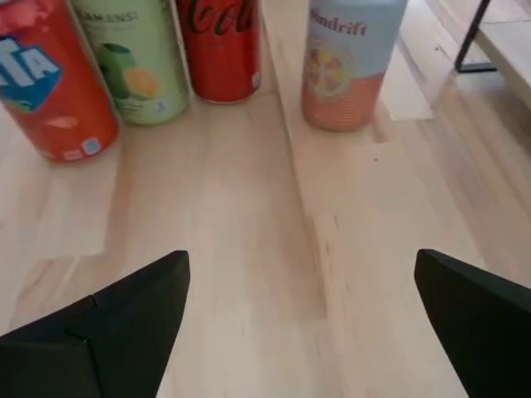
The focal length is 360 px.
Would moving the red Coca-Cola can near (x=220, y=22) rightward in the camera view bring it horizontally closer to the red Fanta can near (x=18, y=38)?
no
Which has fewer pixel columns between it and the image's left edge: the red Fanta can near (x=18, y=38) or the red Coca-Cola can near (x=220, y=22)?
the red Fanta can
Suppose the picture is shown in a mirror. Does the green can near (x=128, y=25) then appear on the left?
no
